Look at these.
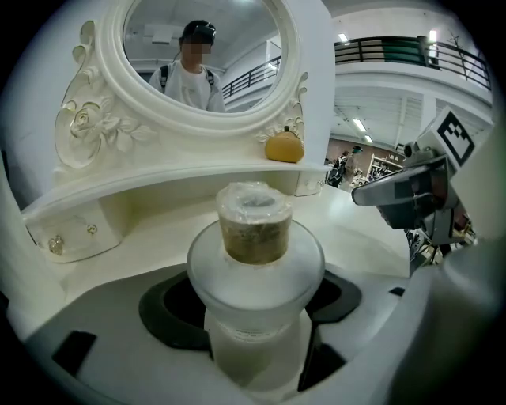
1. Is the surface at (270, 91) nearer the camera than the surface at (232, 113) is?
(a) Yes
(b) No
b
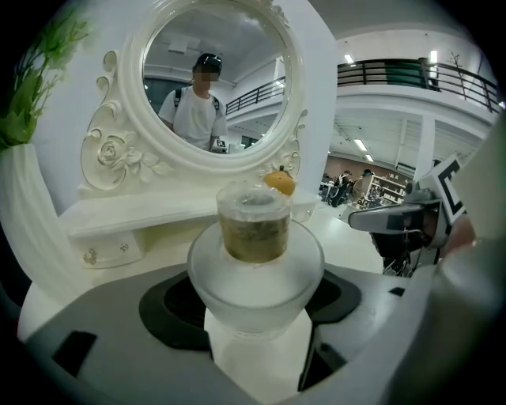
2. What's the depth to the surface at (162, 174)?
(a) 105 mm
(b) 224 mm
b
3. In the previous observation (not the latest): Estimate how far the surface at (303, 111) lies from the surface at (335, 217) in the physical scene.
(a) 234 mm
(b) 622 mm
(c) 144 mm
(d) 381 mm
d
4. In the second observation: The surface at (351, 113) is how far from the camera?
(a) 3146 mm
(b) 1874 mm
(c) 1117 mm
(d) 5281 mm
b
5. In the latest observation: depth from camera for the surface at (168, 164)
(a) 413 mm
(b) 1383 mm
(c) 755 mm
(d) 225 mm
d
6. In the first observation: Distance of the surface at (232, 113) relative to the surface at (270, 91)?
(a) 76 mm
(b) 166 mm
b
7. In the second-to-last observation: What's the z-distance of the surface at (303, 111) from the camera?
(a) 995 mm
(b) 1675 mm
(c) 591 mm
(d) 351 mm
d
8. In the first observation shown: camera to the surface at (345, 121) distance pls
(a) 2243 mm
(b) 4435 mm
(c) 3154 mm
c
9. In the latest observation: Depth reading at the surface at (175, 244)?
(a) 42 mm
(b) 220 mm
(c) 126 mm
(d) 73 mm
b
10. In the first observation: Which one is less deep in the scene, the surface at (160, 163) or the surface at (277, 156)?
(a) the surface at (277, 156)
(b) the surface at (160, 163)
b
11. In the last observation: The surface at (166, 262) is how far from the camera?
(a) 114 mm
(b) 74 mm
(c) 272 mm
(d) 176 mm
d
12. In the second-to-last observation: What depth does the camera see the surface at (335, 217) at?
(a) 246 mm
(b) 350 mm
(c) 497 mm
a
